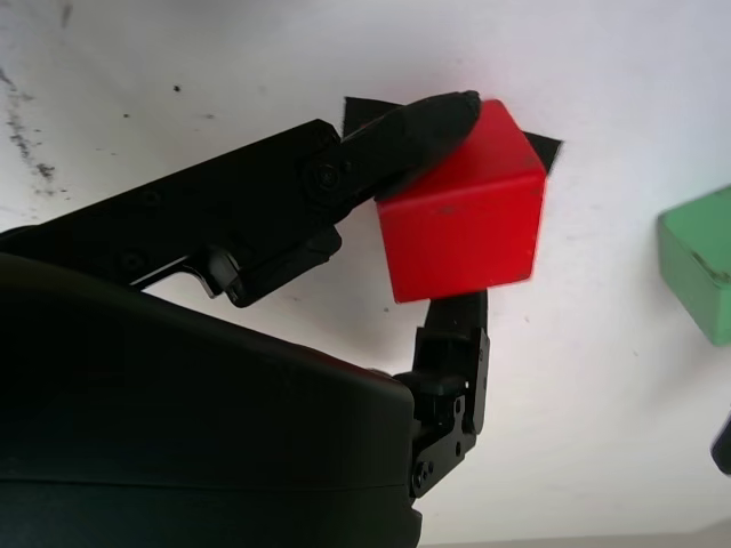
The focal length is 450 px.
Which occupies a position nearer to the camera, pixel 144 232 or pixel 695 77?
pixel 144 232

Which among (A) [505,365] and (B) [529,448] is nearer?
(A) [505,365]

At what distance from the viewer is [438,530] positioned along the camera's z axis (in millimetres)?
571

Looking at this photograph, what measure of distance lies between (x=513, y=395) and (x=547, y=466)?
0.563 ft

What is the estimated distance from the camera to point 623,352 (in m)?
0.29

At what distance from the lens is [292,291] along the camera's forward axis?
0.709 ft

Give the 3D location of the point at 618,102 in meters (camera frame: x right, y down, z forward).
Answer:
(0.087, -0.062, 0.160)

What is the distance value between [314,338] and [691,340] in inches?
9.51

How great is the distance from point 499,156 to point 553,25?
0.161ft

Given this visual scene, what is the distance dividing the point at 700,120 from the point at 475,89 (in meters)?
0.09

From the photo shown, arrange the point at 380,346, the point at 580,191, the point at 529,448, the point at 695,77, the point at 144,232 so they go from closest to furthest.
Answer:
the point at 144,232, the point at 695,77, the point at 580,191, the point at 380,346, the point at 529,448

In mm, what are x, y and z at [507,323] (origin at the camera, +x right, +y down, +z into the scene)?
(75, 27, 253)

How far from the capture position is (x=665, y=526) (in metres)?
0.70

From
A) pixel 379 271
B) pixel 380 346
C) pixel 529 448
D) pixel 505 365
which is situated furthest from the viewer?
pixel 529 448

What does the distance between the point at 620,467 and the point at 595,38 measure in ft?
1.52

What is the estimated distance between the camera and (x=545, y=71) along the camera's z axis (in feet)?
0.49

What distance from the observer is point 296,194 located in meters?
0.09

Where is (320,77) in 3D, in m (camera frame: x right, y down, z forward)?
(-0.018, -0.063, 0.143)

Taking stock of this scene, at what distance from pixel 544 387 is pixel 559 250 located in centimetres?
14.0

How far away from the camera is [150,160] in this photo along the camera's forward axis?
6.23 inches

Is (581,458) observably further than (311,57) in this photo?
Yes

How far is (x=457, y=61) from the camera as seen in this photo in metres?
0.14

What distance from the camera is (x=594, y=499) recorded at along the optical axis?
543 millimetres
